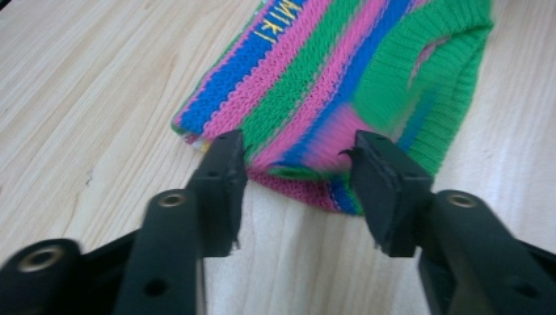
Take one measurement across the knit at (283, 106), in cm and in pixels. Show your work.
Actual span ≈ 14.0 cm
Edges: (182, 106), (467, 106)
Span in pixels = 467 − 182 = 285 px
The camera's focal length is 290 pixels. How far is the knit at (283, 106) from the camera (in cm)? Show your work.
Depth = focal length × actual span ÷ span in pixels = 290 × 14.0 ÷ 285 = 14.2 cm
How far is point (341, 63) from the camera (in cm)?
15.2
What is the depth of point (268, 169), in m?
0.124
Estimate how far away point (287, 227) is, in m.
0.138
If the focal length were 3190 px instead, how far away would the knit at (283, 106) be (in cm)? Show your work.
Depth = focal length × actual span ÷ span in pixels = 3190 × 14.0 ÷ 285 = 156.7 cm
